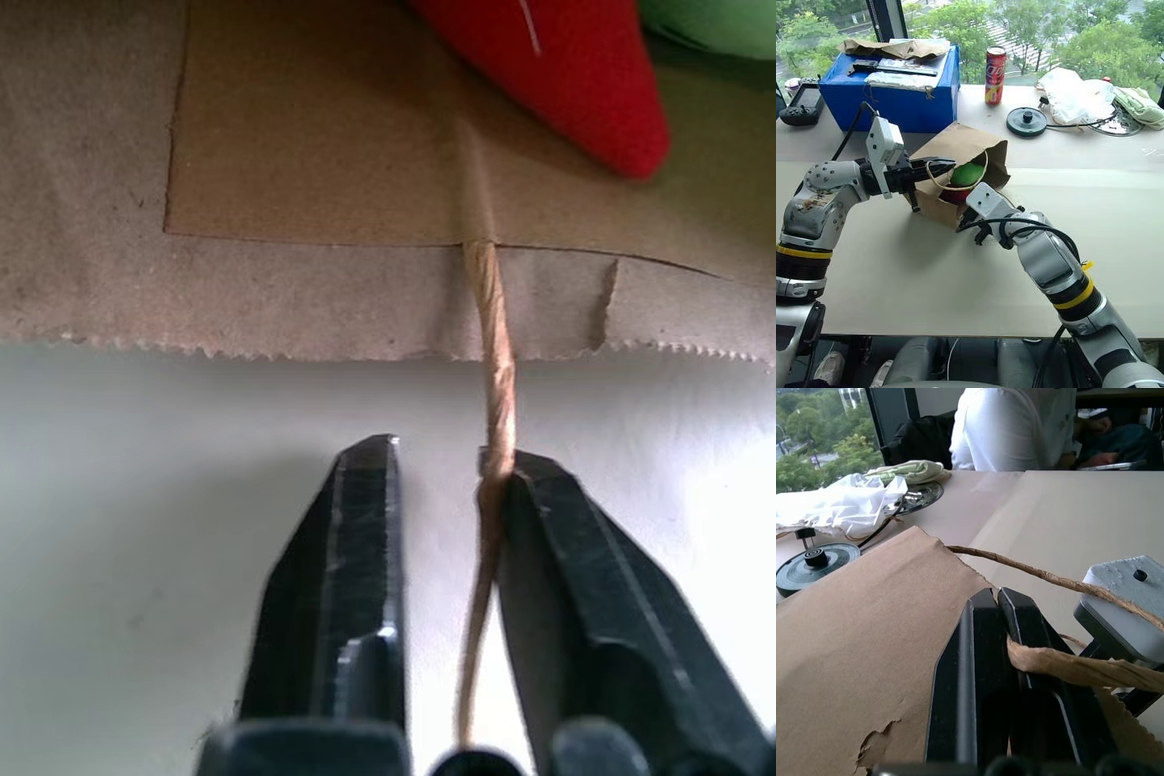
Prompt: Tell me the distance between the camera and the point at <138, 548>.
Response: 10.0 cm.

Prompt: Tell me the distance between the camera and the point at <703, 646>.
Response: 6.2 cm.

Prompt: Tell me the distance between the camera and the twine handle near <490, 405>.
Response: 9.3 cm.

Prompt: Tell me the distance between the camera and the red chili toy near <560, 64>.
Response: 11.1 cm.

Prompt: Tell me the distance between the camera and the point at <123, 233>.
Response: 9.3 cm.

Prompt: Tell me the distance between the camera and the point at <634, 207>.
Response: 11.8 cm.

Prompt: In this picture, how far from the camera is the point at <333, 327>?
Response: 10.1 cm.

